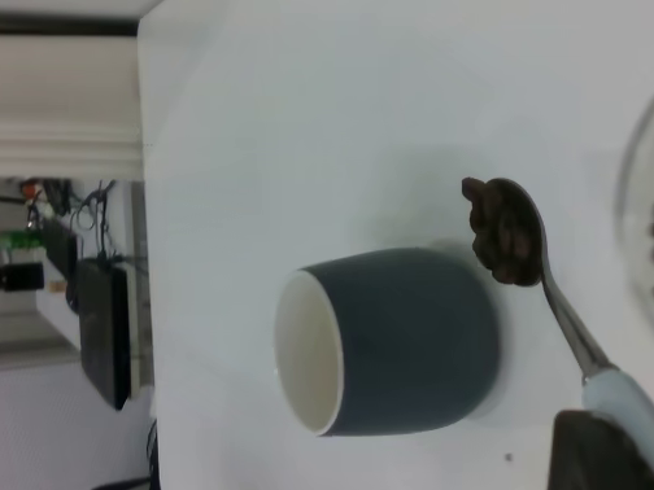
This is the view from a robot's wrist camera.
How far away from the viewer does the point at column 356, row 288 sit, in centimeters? 35.5 cm
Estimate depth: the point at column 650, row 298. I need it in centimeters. 20.7 cm
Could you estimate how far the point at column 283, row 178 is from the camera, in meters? 0.595 m
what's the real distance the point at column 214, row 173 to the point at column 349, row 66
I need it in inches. 10.7 in
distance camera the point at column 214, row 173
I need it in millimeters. 733 mm
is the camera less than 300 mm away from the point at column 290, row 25 Nope
